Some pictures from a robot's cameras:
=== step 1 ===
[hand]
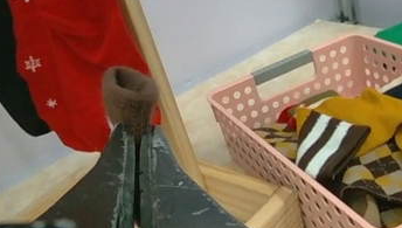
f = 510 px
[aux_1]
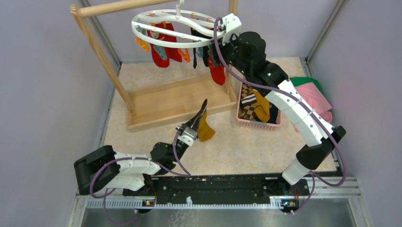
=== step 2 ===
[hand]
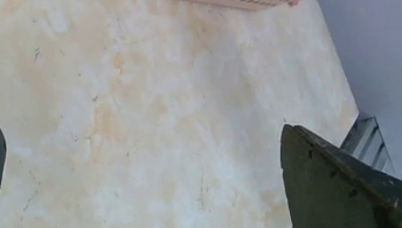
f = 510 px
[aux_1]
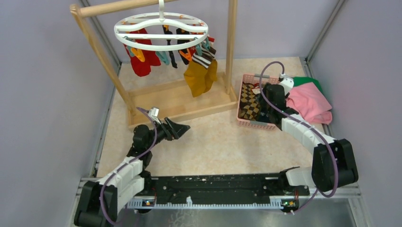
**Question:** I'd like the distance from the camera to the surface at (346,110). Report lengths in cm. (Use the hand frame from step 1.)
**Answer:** 50.5 cm

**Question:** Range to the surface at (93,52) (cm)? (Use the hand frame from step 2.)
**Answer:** 31.9 cm

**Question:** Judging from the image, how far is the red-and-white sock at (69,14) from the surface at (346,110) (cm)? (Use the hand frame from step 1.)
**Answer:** 28.3 cm

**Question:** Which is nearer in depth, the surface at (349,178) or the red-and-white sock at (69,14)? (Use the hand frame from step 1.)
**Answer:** the red-and-white sock at (69,14)

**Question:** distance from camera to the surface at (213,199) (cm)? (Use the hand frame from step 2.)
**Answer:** 40.1 cm

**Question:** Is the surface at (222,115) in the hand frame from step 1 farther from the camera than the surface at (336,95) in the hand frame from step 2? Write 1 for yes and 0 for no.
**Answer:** 0

